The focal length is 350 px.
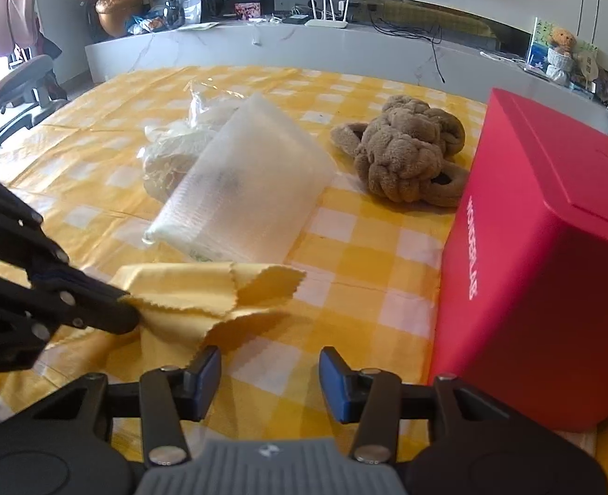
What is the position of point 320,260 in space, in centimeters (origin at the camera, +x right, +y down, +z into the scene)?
(1.0, 0.8, 21.2)

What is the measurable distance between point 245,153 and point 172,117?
0.208m

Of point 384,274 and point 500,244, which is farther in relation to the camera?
point 384,274

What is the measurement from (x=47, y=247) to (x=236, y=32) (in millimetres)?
1725

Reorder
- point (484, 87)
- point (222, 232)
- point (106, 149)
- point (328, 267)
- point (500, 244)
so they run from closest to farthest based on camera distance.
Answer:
1. point (500, 244)
2. point (222, 232)
3. point (328, 267)
4. point (106, 149)
5. point (484, 87)

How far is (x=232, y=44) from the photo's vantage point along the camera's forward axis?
1520 mm

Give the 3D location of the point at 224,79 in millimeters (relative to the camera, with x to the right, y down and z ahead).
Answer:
(-112, -251, 467)

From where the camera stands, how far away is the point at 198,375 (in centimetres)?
10.1

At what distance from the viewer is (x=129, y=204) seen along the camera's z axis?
25.0cm

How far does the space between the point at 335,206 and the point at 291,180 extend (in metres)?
0.038

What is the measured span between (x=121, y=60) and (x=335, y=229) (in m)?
2.180

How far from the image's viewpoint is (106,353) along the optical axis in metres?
0.159

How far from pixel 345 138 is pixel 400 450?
0.756 feet

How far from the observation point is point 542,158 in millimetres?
93

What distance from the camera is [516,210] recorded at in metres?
0.098

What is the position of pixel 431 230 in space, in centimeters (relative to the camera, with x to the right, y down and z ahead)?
(8.9, -1.3, 23.4)

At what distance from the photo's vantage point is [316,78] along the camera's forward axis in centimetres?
45.9

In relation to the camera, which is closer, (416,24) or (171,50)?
(416,24)

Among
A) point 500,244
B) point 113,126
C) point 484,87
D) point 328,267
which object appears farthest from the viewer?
point 484,87

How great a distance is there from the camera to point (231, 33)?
1.480 meters

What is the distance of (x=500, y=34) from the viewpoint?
128.0cm

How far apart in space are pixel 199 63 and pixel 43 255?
1853 millimetres

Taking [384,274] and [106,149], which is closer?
[384,274]
